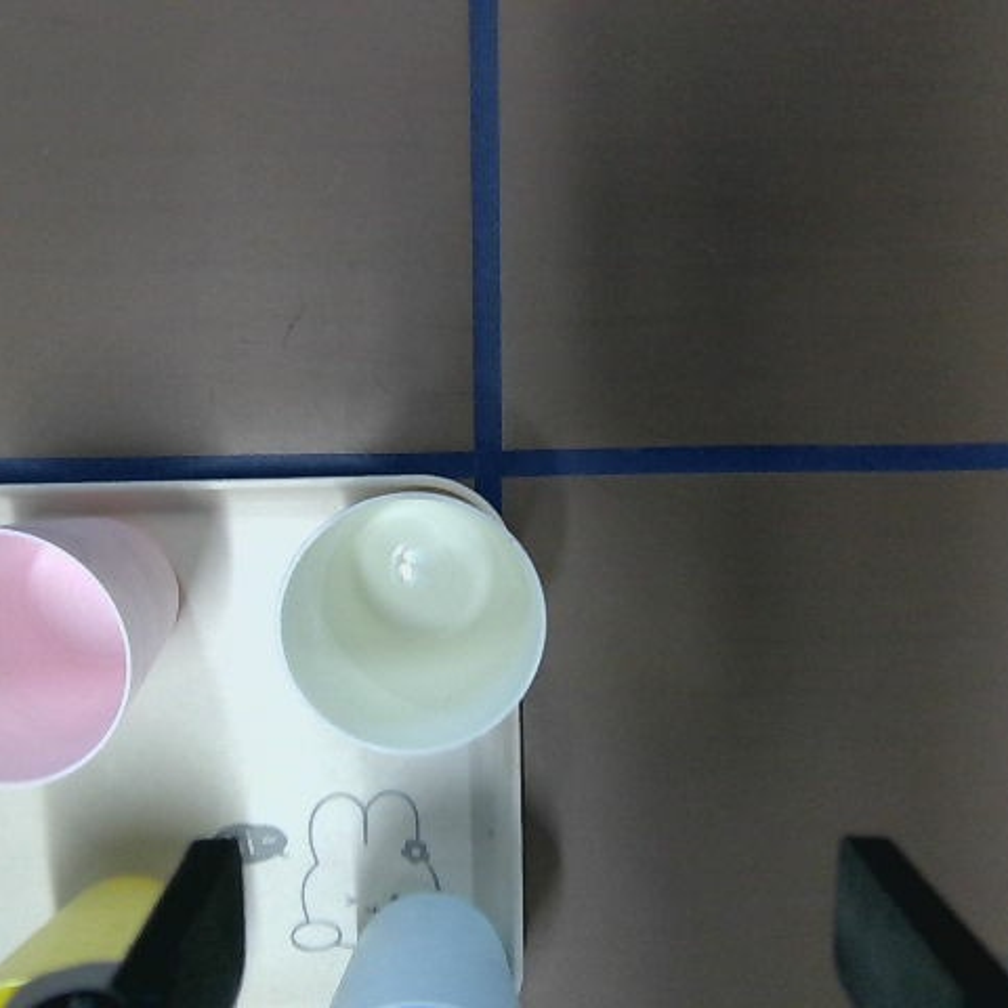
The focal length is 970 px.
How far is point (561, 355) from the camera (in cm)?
34.3
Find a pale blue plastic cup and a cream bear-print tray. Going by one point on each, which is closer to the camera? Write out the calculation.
Pale blue plastic cup: at (429, 954), depth ≈ 32.3 cm
Cream bear-print tray: at (345, 828), depth ≈ 36.6 cm
Depths: 32.3 < 36.6
Closer: pale blue plastic cup
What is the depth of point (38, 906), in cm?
36.6
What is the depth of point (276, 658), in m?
0.357
